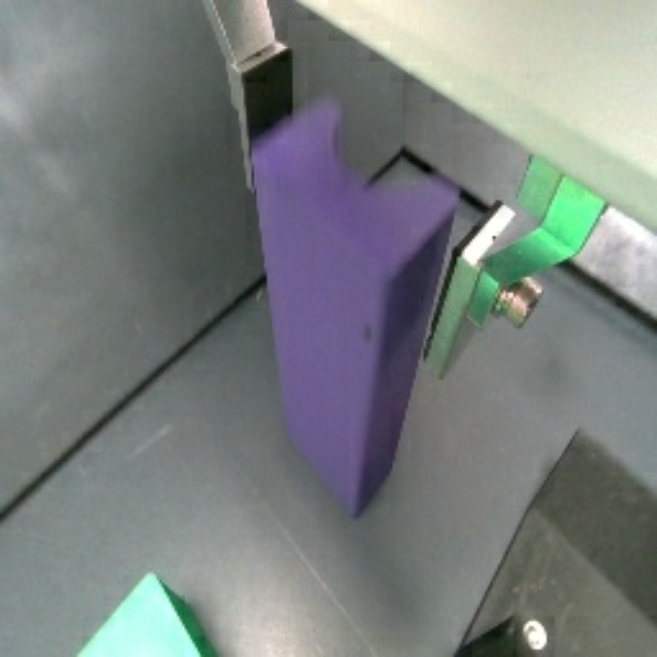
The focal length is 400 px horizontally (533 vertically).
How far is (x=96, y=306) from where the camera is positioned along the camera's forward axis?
242 mm

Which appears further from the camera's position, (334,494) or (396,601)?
(334,494)

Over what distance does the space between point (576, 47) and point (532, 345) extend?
24.7 centimetres

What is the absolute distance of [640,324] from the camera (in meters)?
0.283

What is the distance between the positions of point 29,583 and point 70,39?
228 millimetres

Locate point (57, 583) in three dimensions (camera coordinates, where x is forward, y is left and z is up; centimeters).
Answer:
(21.0, 13.9, -10.0)

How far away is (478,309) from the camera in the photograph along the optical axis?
0.353 feet

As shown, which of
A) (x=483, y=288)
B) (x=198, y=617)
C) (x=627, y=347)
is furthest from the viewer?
(x=627, y=347)

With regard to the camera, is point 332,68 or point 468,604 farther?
point 332,68

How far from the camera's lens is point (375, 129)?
35.0 centimetres

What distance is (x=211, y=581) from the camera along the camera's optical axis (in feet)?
0.688

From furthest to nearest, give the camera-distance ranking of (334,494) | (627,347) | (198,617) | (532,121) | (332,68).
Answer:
(332,68), (627,347), (334,494), (198,617), (532,121)

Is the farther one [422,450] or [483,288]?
[422,450]

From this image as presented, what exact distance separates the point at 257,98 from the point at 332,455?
0.125m

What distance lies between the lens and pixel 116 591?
20.8 cm

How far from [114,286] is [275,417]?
0.383 feet

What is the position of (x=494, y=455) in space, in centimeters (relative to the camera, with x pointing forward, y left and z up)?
(24.0, -10.4, -5.6)

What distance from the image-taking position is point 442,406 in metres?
0.256

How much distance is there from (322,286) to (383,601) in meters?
0.139

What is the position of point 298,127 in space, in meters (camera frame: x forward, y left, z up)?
(0.136, 0.007, 0.052)

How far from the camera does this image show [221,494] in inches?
9.09

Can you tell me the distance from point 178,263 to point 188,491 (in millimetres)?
110

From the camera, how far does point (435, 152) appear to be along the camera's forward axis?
0.351 meters
